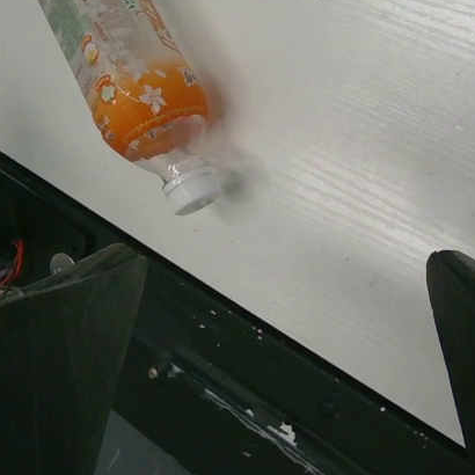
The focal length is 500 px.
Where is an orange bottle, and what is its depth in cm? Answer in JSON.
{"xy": [133, 73], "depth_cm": 26.7}
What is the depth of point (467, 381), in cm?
11.6
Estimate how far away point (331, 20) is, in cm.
27.3
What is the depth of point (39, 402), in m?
0.089
